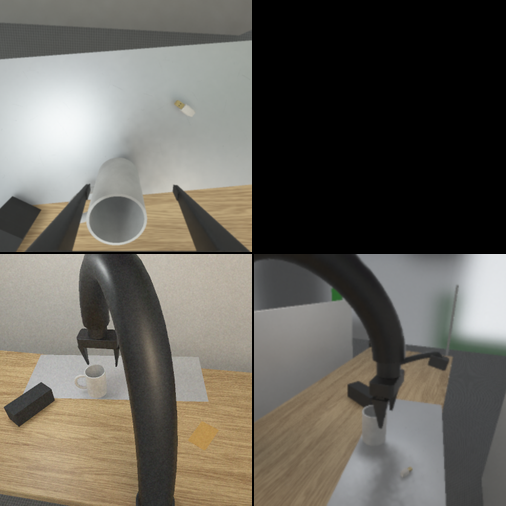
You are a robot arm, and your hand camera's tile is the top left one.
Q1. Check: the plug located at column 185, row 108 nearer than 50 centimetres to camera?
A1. Yes

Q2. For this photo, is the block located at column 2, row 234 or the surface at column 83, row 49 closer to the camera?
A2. The block located at column 2, row 234

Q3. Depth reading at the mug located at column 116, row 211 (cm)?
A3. 22.9 centimetres

